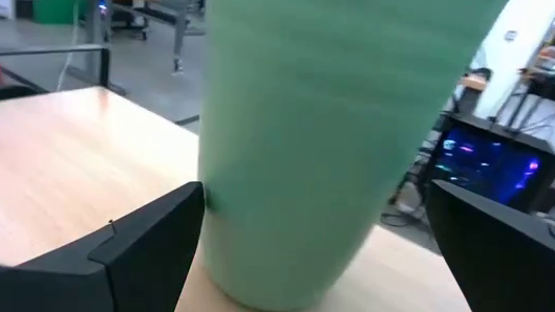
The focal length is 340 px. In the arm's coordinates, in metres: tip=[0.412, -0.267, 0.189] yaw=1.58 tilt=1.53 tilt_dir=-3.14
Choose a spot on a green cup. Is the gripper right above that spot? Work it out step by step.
Green cup: at (323, 126)
Spot straight below the gripper: (283, 298)
Gap right in the image ≈ -0.007 m (as if seen from straight overhead; perspective puts the point's pixel right of the landing spot)
Gap up in the image ≈ -0.020 m (as if seen from straight overhead; perspective puts the point's pixel above the landing spot)
Image right, in the arm's axes = (cos(yaw), sin(yaw)) = (cos(1.58), sin(1.58)) = (-0.009, 1.000)
Image up, in the arm's axes = (-sin(yaw), cos(yaw)) = (-1.000, -0.009)
Move = gap right × image right + gap up × image up = -0.007 × (-0.009, 1.000) + (-0.020) × (-1.000, -0.009) = (0.020, -0.007) m
Target = tip + move = (0.412, -0.267) + (0.020, -0.007) = (0.432, -0.274) m
Distance to move = √(0.020² + (-0.007)²) = 0.021 m
Lined up (within 0.02 m)? 0.021 ≥ 0.02, so no
